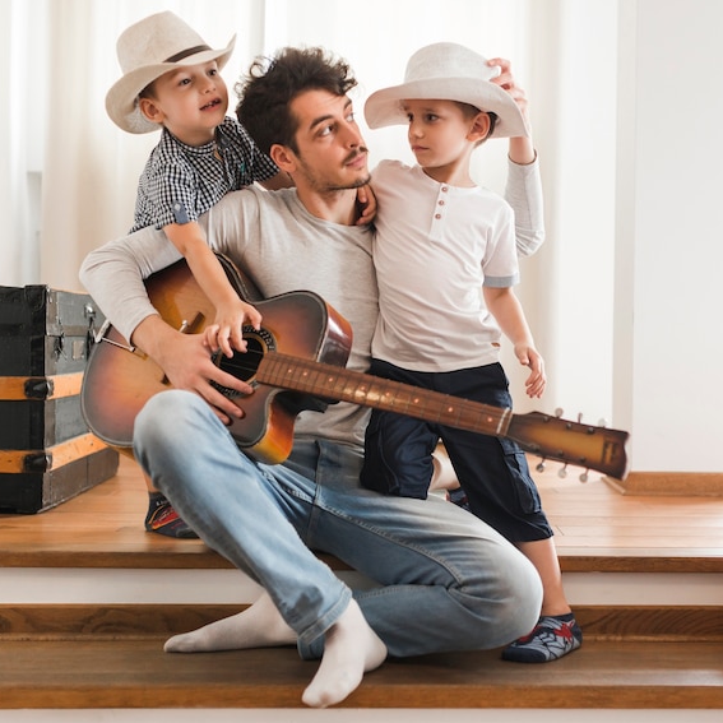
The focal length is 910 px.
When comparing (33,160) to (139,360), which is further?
(33,160)

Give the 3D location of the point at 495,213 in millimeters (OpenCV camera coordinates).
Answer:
(250, -277, 1706)

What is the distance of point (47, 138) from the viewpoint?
3.17 meters

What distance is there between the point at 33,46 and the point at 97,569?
2251 millimetres

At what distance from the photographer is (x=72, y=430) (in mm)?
2312

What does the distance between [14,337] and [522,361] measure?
121 centimetres

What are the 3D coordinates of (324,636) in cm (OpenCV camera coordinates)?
(-6, 44, 145)

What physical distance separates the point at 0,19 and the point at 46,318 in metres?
1.39

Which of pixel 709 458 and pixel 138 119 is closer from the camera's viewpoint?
pixel 138 119

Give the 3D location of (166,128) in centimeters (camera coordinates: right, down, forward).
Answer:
(-39, -47, 183)

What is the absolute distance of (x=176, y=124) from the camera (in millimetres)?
1790

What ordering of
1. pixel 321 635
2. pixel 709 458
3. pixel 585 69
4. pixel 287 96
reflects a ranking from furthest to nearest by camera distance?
pixel 585 69
pixel 709 458
pixel 287 96
pixel 321 635

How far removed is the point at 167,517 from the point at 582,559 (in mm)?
809

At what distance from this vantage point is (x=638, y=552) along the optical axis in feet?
5.68

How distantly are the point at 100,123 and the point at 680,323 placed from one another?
2048mm

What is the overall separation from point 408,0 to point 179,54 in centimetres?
156

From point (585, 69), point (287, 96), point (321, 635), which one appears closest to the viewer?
point (321, 635)

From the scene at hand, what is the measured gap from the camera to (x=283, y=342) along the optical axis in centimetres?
152

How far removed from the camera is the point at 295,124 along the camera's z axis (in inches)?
66.9

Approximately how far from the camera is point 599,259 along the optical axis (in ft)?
10.5

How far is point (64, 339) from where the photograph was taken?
226 cm

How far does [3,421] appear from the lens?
2.14 m

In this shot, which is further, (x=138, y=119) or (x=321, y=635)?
(x=138, y=119)
